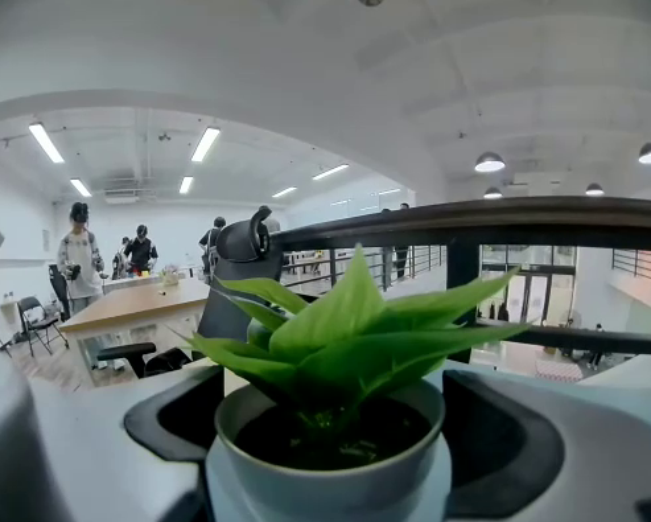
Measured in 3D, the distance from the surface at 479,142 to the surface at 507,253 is 11.9 feet.
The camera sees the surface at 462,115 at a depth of 10.0 feet.
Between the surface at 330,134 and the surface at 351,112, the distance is 2.0 feet.
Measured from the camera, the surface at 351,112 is 7.9 feet away.
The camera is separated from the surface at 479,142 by 12.0 feet.
